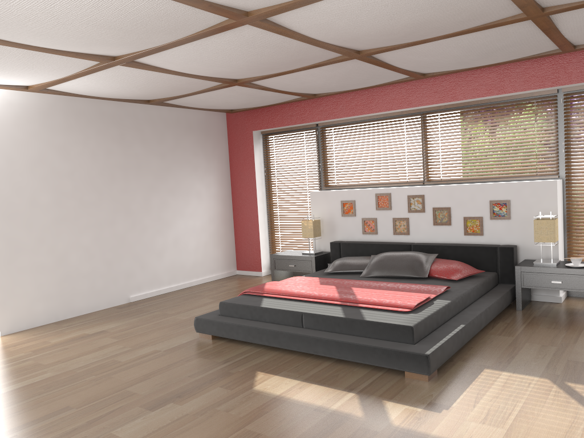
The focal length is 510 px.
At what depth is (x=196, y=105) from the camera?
6.19m

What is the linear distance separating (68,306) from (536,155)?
207 inches

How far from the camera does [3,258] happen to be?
4.99 metres

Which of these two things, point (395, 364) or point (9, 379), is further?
point (9, 379)

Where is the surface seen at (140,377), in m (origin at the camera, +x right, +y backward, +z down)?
(-1.09, -3.64, 1.14)

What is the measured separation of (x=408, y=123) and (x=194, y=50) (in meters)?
3.08

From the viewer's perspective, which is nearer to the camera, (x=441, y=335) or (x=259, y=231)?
(x=441, y=335)

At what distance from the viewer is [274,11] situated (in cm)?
305

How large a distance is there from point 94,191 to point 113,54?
92.0 inches

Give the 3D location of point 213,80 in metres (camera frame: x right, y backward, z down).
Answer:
(-0.76, -4.88, -1.34)

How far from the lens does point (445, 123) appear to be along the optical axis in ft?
18.9

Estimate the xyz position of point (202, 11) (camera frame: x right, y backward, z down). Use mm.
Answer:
(-530, -3004, -1235)

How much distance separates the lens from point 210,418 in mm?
2918

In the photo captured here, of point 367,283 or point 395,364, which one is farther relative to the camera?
point 367,283

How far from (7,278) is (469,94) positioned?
510cm

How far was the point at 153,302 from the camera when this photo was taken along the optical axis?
6071 millimetres

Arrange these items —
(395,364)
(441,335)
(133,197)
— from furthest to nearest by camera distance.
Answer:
(133,197) > (441,335) > (395,364)

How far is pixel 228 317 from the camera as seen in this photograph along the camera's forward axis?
14.5ft

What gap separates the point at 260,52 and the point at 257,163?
3.49 meters

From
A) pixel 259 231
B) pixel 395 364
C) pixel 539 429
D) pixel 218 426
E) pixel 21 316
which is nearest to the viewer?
pixel 539 429

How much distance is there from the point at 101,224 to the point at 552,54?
5022 mm

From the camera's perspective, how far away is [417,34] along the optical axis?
3641mm

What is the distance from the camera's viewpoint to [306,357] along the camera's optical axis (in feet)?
12.6
